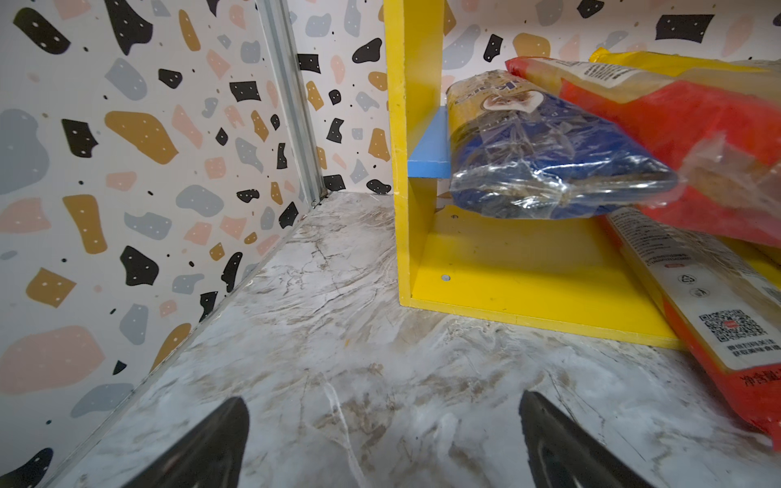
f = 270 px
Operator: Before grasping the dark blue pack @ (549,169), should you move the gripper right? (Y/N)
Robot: Y
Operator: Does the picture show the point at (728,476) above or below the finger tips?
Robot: below
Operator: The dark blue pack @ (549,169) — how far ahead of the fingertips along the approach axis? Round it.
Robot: 5 cm
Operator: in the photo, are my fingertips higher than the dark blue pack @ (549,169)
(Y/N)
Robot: N
